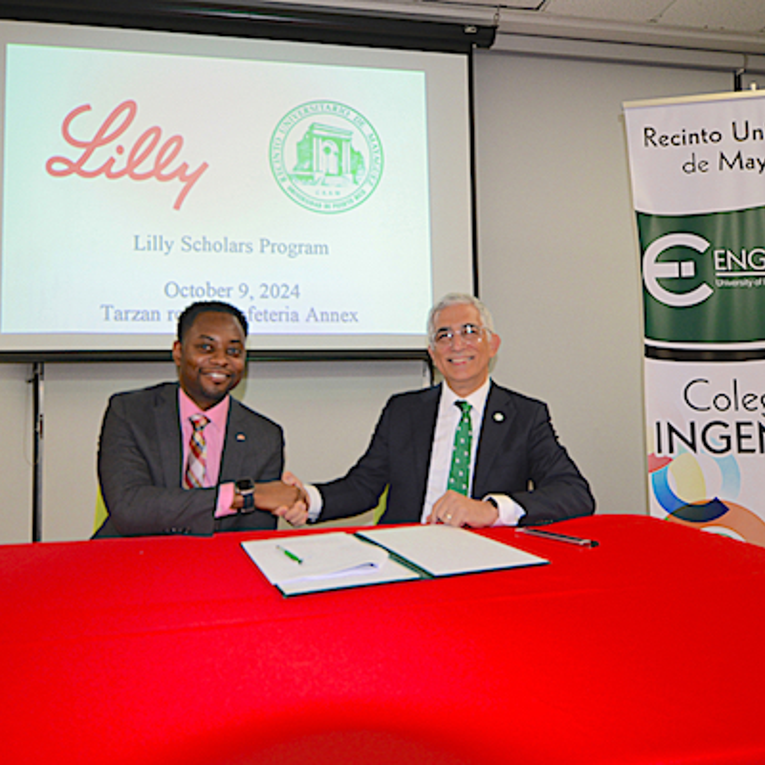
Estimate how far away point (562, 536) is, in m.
1.103
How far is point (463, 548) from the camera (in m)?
0.995
